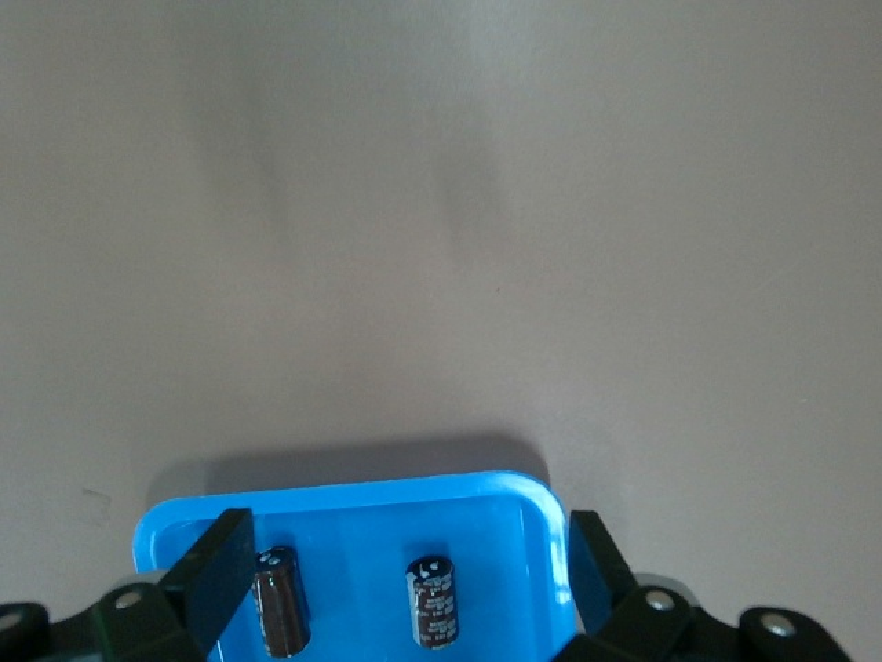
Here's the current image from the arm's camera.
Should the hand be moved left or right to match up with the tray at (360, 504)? Left
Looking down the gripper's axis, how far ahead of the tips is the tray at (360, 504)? 14.3 cm
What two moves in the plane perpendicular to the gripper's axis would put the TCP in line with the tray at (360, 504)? Left 4.0 cm / down 4.8 cm
